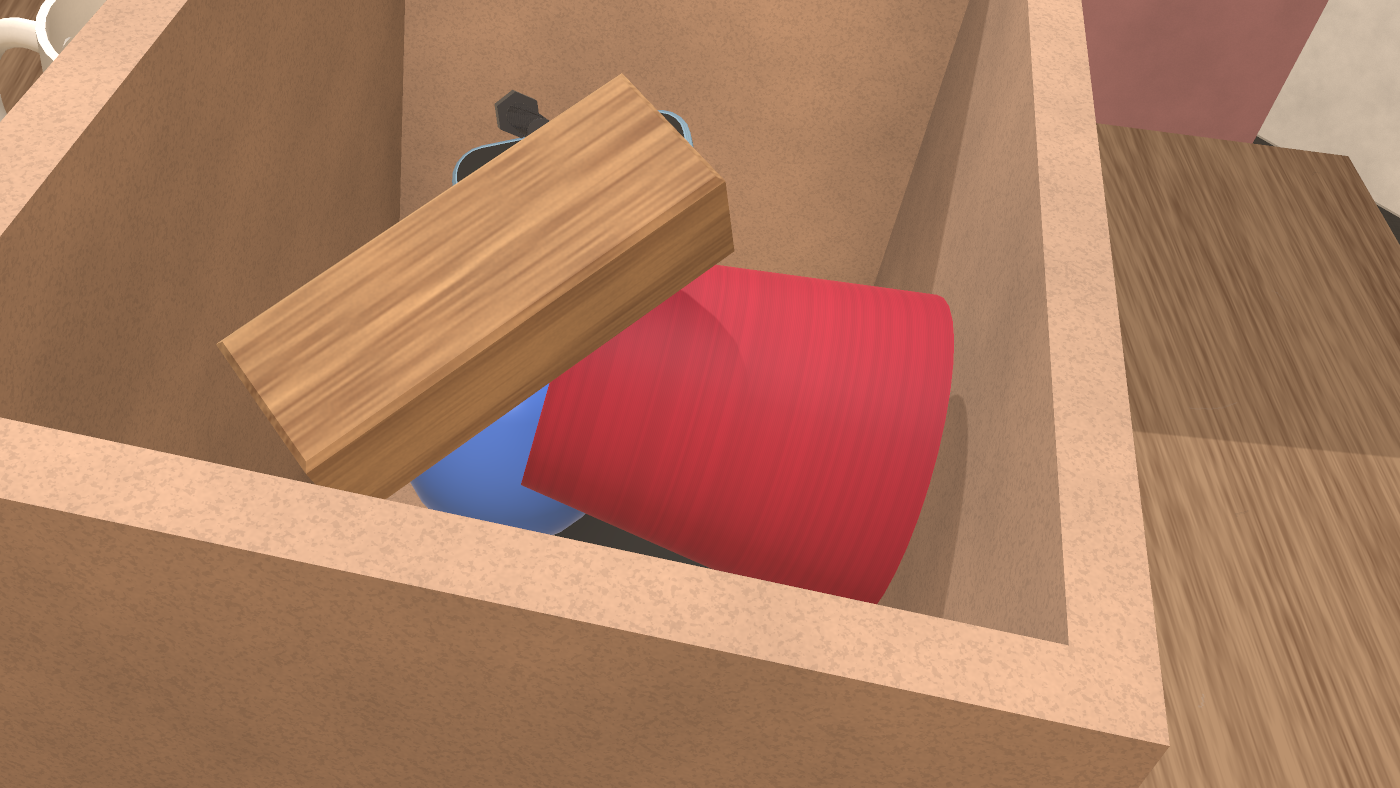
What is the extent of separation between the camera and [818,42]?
450 mm

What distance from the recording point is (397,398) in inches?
10.35

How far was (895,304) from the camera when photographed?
315 mm

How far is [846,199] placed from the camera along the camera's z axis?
0.49 m

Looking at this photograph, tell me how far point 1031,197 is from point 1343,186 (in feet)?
1.67

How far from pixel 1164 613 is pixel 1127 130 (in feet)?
1.03

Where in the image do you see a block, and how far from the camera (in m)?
(484,294), 0.271 m

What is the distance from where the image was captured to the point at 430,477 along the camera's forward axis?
14.02 inches

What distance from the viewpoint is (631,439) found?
11.78 inches

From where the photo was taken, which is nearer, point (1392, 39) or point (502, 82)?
point (502, 82)

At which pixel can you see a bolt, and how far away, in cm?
(518, 114), 41.9 cm

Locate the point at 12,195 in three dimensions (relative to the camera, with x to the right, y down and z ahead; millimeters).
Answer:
(-113, -33, 235)

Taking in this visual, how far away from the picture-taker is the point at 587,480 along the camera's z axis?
30.7 centimetres

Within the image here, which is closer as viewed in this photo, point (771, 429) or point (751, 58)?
point (771, 429)

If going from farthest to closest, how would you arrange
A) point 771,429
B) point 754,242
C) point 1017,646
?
1. point 754,242
2. point 771,429
3. point 1017,646

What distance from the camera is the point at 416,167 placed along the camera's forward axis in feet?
1.66

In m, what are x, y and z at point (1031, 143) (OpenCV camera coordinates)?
(0.070, -0.053, 0.303)

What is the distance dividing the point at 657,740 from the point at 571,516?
0.16 metres

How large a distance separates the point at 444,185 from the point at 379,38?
79 millimetres
